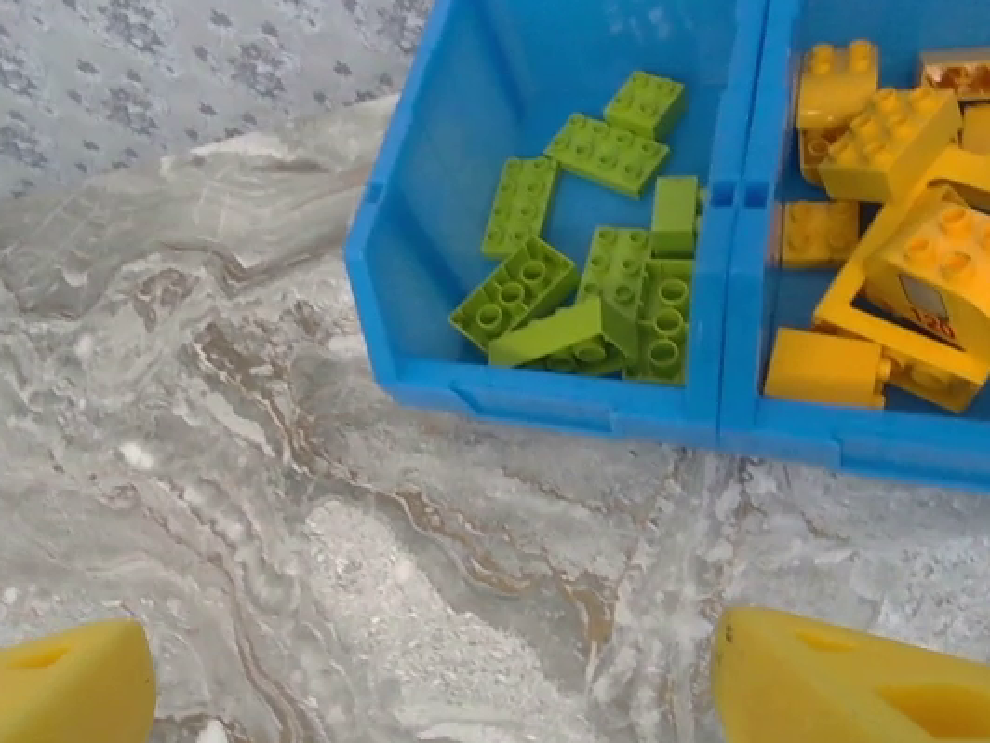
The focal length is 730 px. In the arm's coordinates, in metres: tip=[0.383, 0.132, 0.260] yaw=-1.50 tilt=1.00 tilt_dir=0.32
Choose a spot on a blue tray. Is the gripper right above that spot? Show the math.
Blue tray: pixel (570, 401)
Going straight down, the gripper lands at: (653, 730)
Error right in the picture ≈ -0.007 m
Error up in the picture ≈ 0.123 m
Picture right, in the arm's axes = (cos(yaw), sin(yaw)) = (cos(-1.50), sin(-1.50)) = (0.071, -0.997)
Picture up, in the arm's axes = (-sin(yaw), cos(yaw)) = (0.997, 0.071)
Move = error right × picture right + error up × picture up = -0.007 × (0.071, -0.997) + 0.123 × (0.997, 0.071) = (0.122, 0.016) m
New position = tip + move = (0.383, 0.132) + (0.122, 0.016) = (0.505, 0.148) m
Length of the move = √(0.122² + 0.016²) = 0.123 m
Lined up (within 0.02 m)? 0.123 ≥ 0.02, so no
